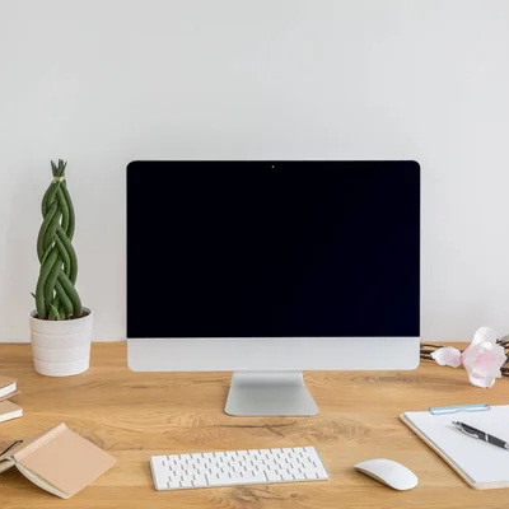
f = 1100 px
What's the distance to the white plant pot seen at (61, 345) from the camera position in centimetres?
About 235 cm
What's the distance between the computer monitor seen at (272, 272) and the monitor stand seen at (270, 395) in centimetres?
About 25 cm
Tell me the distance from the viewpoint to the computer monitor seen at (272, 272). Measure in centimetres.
About 219 cm
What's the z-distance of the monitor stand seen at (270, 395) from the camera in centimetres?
About 222 cm
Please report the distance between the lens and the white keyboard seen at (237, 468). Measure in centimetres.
About 191 cm
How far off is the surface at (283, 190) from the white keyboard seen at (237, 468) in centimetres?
About 57 cm
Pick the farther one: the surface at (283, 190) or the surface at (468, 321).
The surface at (468, 321)
